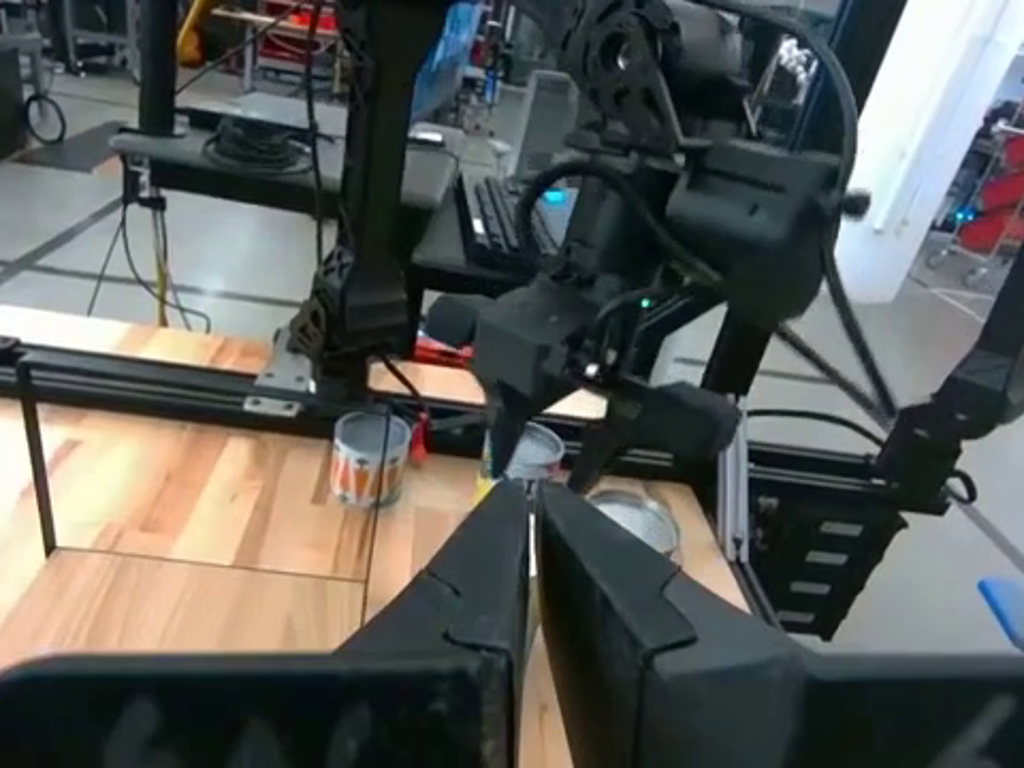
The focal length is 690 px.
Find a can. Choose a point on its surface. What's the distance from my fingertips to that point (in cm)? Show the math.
Where the fingertips would meet: pixel (533, 511), depth ~ 11.0 cm
Can: pixel (365, 468), depth ~ 56.5 cm
Ahead = object depth - fingertip depth = 56.5 - 11.0 = 45.5 cm
Right of the fingertips ~ -9.4 cm
Down from the fingertips ~ 4.4 cm
Total distance = sqrt(ahead**2 + right**2 + down**2) = sqrt(45.5**2 + (-9.4)**2 + 4.4**2) = 46.7 cm
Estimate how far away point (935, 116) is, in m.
3.487
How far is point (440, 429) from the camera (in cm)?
67.3
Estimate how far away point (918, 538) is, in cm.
223.6
